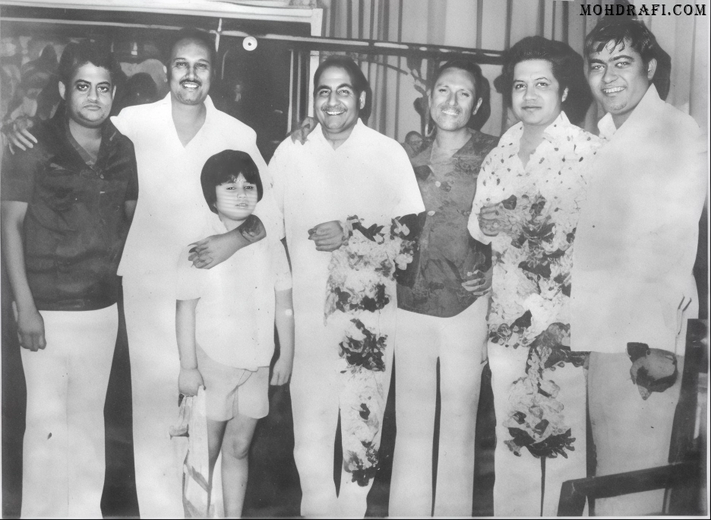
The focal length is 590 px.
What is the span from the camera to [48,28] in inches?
63.5

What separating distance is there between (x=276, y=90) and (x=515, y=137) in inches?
27.3

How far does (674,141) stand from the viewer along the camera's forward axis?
1729 mm

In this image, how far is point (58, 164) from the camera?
161 cm

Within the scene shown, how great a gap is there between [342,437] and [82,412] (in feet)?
2.40

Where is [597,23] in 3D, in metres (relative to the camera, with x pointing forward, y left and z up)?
(1.72, -0.71, 0.69)

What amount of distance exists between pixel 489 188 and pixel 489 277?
0.26m

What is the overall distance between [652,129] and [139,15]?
4.92 feet

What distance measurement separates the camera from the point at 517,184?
1685 mm

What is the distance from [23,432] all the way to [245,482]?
0.63 m

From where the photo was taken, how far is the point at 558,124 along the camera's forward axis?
1.69m

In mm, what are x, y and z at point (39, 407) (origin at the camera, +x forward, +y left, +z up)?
(1632, 878, -411)

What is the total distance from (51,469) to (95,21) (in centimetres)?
125

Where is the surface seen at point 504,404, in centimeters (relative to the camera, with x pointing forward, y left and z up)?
(169, -43, -42)

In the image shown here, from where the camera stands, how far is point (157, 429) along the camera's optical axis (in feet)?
5.41

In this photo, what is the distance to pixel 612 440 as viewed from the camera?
1.72 metres

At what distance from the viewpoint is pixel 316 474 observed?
1674mm

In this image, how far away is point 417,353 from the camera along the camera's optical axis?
5.47ft
